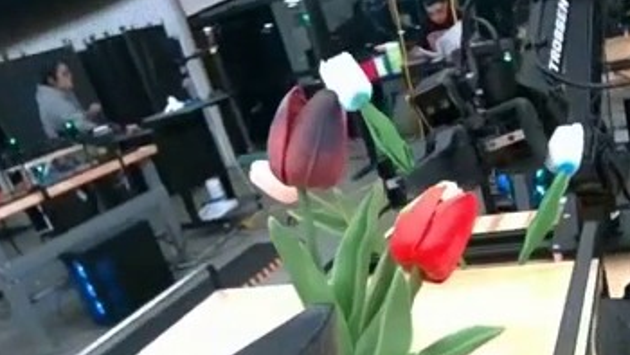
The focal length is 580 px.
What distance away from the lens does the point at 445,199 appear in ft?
0.880

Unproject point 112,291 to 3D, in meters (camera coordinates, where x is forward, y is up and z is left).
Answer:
(3.476, -0.646, 1.119)

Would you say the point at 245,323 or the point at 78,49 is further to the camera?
the point at 78,49

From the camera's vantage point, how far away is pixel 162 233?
411.3cm

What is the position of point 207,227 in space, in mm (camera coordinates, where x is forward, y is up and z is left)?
(4656, -394, 796)

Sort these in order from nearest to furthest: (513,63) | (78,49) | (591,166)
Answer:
1. (513,63)
2. (591,166)
3. (78,49)

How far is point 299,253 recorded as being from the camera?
0.264 m

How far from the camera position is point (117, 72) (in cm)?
464.4

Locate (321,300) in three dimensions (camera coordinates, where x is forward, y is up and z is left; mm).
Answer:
(268, -56, -3)

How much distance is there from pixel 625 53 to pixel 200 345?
198.4 centimetres

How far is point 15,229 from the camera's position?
11.748 ft

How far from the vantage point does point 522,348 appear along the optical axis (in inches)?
13.99

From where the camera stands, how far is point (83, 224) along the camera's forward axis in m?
3.727

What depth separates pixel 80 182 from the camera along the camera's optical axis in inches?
143.63

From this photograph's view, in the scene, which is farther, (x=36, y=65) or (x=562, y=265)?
(x=36, y=65)

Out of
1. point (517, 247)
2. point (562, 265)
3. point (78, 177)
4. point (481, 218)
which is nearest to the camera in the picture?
point (562, 265)

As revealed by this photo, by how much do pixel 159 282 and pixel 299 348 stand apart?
378.2cm

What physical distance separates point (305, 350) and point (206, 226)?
469.4 centimetres

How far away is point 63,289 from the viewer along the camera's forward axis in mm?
3636

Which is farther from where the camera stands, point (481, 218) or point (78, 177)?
point (78, 177)

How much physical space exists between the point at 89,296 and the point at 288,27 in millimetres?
2910

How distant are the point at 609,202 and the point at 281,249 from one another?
0.598 m

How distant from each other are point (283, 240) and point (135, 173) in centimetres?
398.0
